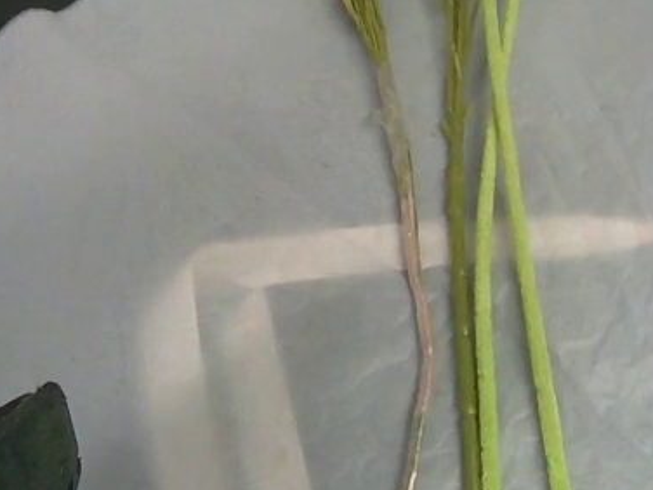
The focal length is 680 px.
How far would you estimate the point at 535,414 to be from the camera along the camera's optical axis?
0.870ft

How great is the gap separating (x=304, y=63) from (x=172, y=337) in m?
0.152

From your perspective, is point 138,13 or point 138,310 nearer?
point 138,310

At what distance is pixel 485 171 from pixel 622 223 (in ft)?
0.214

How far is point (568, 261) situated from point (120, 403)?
0.636 feet

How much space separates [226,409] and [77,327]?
0.073m

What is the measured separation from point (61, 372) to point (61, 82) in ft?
0.472

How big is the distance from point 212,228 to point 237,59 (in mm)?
96

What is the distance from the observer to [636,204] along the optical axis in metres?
0.294

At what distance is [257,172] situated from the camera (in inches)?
12.67

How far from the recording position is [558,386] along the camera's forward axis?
0.268 m

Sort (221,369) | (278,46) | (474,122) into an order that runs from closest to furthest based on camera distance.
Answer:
(221,369)
(474,122)
(278,46)

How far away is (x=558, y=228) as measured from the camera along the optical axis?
295mm

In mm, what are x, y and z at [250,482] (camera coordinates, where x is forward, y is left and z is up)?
(266, 28, -89)

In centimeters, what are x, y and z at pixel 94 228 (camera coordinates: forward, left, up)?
(31.3, 10.3, 0.8)

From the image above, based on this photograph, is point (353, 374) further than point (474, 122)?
No

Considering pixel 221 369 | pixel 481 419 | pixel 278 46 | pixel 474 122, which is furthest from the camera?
pixel 278 46

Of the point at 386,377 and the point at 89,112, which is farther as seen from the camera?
the point at 89,112

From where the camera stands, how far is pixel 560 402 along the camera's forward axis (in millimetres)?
266

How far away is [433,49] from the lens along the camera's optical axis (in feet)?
1.125

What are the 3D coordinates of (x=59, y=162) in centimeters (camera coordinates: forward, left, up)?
(32.7, 12.4, 3.9)

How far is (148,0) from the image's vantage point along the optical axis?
371 millimetres

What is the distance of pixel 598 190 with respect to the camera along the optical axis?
0.300m
